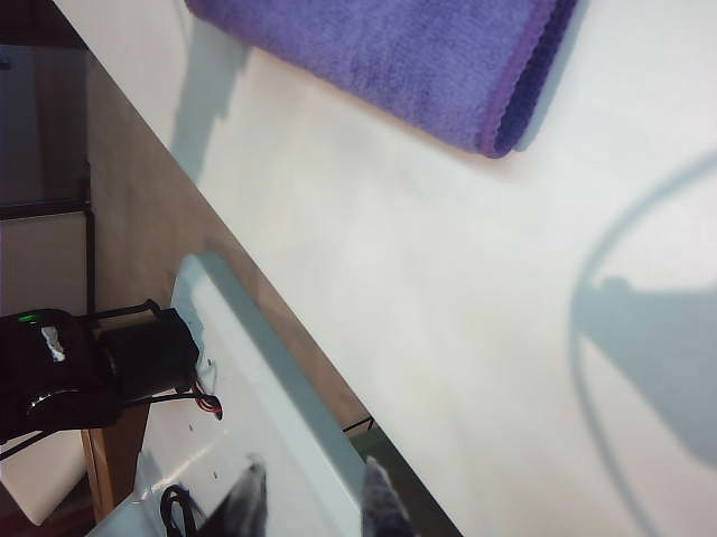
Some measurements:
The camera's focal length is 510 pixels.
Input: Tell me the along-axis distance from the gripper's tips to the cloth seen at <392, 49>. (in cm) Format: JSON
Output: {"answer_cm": 12.5}
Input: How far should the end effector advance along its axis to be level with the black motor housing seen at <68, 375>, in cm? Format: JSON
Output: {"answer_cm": 18.3}
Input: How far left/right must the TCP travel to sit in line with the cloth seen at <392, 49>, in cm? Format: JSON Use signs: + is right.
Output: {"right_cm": 1.6}
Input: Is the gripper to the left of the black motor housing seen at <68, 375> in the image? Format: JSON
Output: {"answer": false}
